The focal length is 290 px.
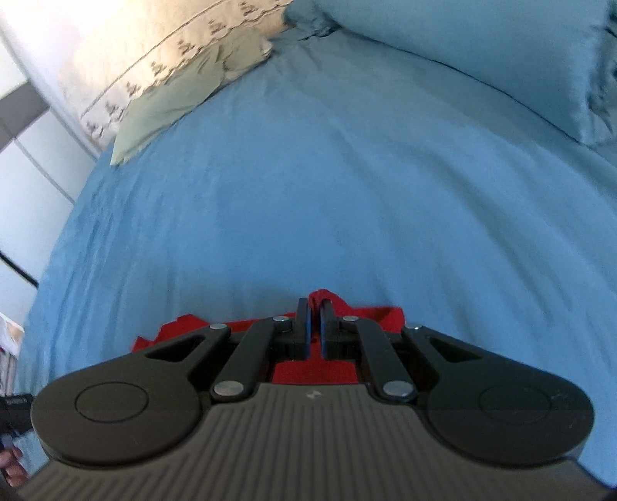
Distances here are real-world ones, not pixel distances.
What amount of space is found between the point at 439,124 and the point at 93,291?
583mm

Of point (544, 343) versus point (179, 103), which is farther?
point (179, 103)

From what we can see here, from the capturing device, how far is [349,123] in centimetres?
35.4

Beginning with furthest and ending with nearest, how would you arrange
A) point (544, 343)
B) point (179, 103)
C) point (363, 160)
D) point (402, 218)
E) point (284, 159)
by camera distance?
point (179, 103), point (284, 159), point (363, 160), point (402, 218), point (544, 343)

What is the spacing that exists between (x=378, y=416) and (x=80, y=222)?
100.2 cm

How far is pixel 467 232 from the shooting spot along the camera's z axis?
19.3 centimetres

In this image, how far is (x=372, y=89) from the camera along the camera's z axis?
15.07 inches

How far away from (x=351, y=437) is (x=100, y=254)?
62.1cm

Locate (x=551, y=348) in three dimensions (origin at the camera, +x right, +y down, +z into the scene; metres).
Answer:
(0.143, 0.060, 0.121)

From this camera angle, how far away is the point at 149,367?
61mm

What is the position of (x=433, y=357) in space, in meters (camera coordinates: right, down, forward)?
(0.033, 0.029, 0.070)

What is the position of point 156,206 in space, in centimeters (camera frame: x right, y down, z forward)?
(-29.3, -8.1, 47.2)

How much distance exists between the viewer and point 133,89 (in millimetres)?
886

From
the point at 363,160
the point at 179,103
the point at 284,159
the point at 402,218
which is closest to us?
the point at 402,218

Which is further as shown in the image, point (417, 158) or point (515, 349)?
point (417, 158)

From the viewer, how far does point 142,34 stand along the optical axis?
0.76 metres

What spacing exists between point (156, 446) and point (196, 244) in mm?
326

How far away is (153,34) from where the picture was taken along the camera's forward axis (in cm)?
77.7

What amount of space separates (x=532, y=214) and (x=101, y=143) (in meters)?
1.44

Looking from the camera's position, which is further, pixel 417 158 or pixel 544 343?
pixel 417 158

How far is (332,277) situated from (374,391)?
0.17 m

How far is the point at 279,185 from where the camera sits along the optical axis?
33.9 cm

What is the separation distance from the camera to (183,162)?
545 mm
